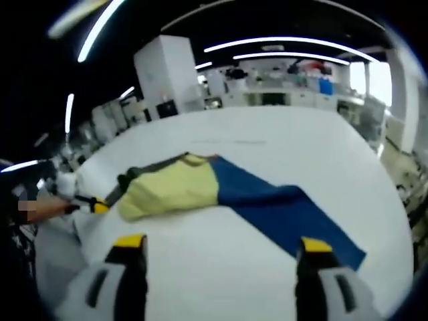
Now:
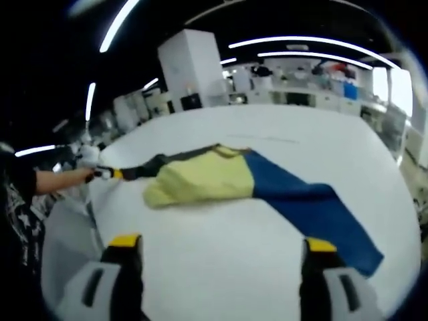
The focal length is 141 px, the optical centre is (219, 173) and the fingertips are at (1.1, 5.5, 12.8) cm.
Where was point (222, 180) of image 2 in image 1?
[188, 189]
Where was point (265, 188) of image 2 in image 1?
[230, 195]
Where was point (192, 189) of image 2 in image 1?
[159, 201]
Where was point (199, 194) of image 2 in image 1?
[167, 206]
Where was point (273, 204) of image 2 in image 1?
[239, 211]
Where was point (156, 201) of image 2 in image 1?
[130, 214]
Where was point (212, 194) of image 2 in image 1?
[179, 205]
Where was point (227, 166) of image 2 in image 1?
[194, 174]
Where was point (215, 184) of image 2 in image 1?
[180, 195]
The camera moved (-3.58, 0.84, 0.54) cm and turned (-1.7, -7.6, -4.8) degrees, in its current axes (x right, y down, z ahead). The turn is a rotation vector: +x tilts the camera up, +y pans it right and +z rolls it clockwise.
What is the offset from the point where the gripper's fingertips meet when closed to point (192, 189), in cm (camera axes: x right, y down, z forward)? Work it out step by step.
Same point in image 1: (159, 201)
Lens distortion: too large to triangulate
Depth ≈ 27.4 cm
Right of the camera ≈ -5.4 cm
Down from the camera ≈ 3.2 cm
Offset = (right, down, depth) - fingertips = (-5.4, 3.2, 27.4) - (1.1, 5.5, 12.8) = (-6.5, -2.3, 14.6) cm
Between the fingers? no
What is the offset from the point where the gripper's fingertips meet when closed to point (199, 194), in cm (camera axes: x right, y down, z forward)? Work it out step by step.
Same point in image 1: (167, 206)
Lens distortion: too large to triangulate
Depth ≈ 27.4 cm
Right of the camera = (x - centre x) · depth / focal length = (199 - 219) · 27.4 / 141 = -3.9 cm
Down from the camera = (y - centre y) · depth / focal length = (194 - 173) · 27.4 / 141 = 4.1 cm
Offset = (right, down, depth) - fingertips = (-3.9, 4.1, 27.4) - (1.1, 5.5, 12.8) = (-5.0, -1.4, 14.6) cm
Between the fingers? no
